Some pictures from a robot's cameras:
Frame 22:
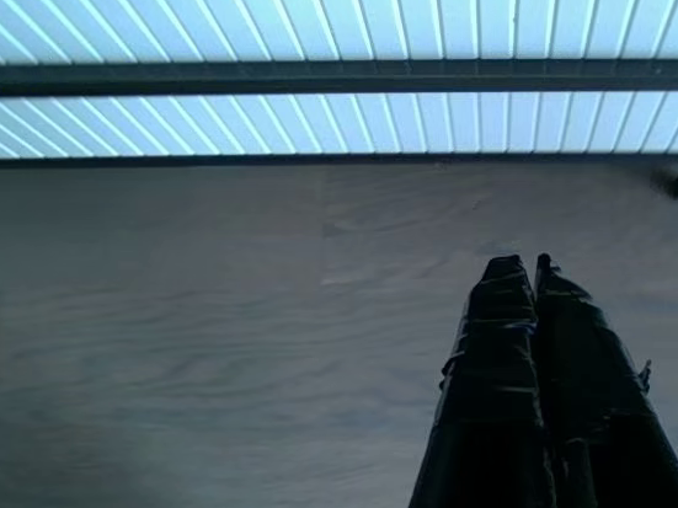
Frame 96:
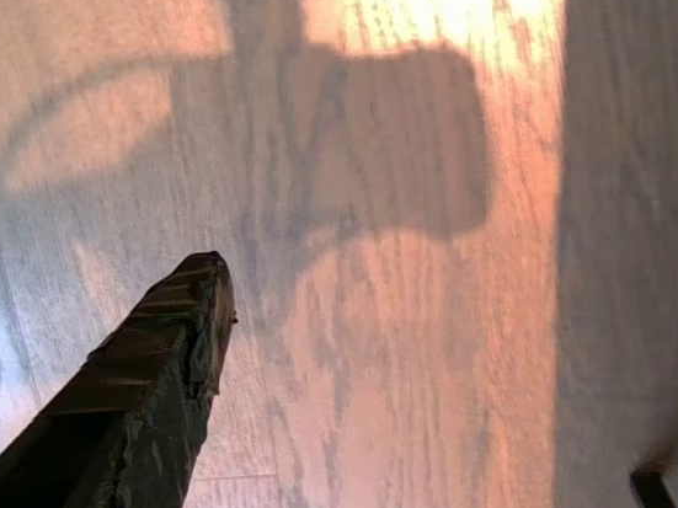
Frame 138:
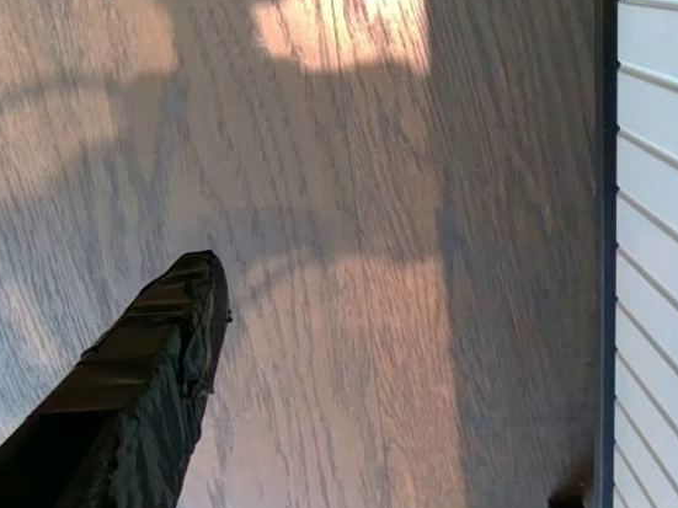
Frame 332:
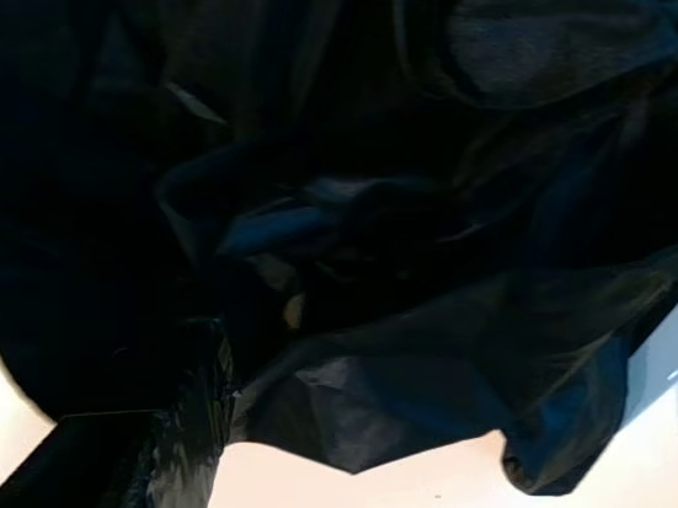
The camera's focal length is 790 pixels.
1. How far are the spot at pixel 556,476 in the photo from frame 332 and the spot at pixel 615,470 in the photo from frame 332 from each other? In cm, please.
17.9
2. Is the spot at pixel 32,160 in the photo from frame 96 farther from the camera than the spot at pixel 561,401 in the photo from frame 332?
yes
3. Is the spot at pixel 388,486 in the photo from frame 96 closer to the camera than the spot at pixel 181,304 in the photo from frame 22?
yes
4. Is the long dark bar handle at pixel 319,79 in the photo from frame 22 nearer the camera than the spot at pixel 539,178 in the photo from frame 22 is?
yes
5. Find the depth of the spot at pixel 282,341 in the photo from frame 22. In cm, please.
74.6
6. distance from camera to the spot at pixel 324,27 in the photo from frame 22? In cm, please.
47.5
